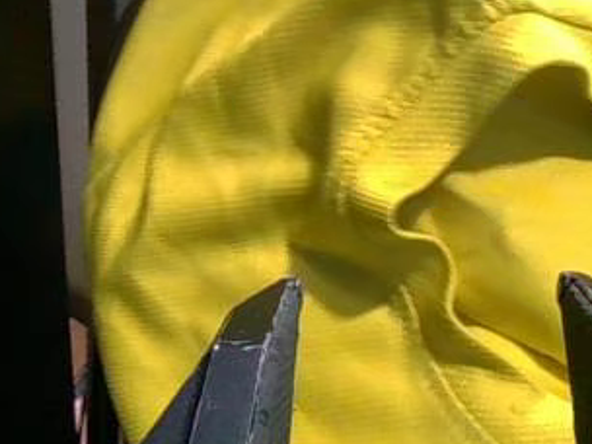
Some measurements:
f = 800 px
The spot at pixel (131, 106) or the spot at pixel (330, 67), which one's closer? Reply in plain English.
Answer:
The spot at pixel (330, 67) is nearer the lens.
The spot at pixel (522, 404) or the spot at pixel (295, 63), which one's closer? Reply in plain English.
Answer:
The spot at pixel (522, 404) is nearer the lens.
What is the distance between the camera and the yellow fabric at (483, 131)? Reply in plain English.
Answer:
The yellow fabric at (483, 131) sits about 16.8 centimetres away.
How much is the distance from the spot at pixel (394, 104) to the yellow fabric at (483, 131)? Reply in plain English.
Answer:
roughly 2.1 centimetres
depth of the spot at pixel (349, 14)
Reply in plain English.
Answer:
17.4 centimetres or so.
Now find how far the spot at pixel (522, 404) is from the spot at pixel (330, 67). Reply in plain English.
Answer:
I get 8.4 centimetres.
